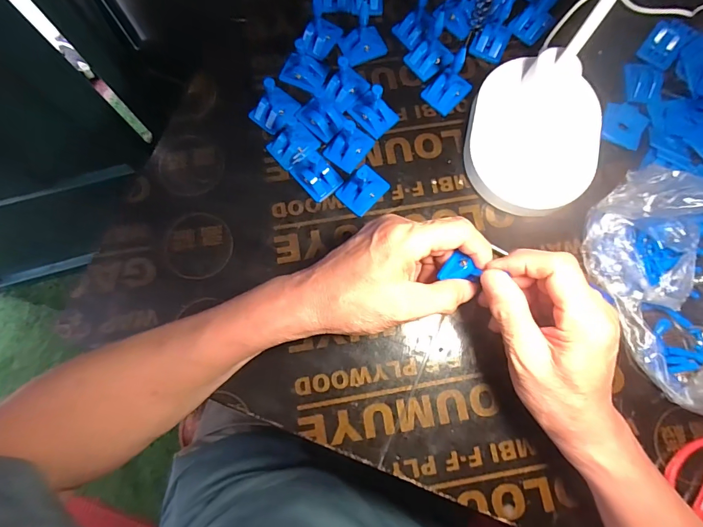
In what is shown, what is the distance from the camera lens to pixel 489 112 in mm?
372

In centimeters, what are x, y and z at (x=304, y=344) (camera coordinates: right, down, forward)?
(-4.2, 7.3, 34.8)

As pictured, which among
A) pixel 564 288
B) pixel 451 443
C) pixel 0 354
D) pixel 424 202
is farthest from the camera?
pixel 0 354

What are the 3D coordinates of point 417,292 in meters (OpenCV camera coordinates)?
(0.049, 0.022, 0.288)

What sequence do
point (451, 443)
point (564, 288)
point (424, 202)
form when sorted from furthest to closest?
point (424, 202), point (451, 443), point (564, 288)

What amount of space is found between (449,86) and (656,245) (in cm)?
24.7

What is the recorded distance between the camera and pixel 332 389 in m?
0.34

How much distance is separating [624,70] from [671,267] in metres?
0.22

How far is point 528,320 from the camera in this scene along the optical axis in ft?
0.93

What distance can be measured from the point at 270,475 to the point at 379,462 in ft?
0.68

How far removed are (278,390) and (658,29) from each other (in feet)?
1.74

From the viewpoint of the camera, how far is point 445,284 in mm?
299

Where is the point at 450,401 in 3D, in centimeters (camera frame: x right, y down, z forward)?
(8.7, 12.1, 34.1)

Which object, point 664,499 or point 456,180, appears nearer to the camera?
point 664,499

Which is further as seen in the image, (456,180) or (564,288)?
(456,180)

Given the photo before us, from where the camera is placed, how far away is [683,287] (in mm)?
341

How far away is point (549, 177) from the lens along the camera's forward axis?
0.37m

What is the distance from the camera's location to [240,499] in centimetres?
44.2

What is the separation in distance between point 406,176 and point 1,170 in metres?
0.97

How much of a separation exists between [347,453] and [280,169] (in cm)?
26.8

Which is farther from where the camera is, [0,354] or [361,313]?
[0,354]

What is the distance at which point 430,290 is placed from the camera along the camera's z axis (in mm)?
292

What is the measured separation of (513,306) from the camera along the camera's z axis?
28.1 centimetres
